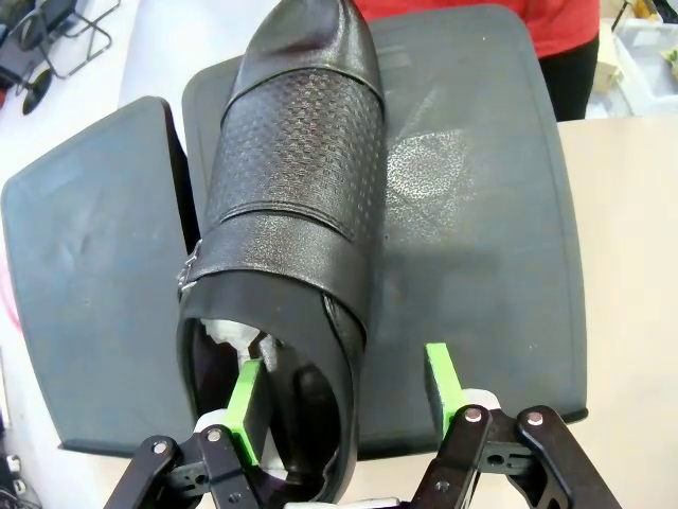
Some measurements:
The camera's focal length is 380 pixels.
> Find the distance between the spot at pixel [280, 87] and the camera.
Approx. 15.4 centimetres.
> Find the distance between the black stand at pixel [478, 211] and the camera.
Approx. 19.1 centimetres.
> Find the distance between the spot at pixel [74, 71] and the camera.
Approx. 174.3 centimetres.
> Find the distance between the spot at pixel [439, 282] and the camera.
Approx. 19.8 centimetres.
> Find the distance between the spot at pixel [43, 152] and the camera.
Approx. 167.8 centimetres.
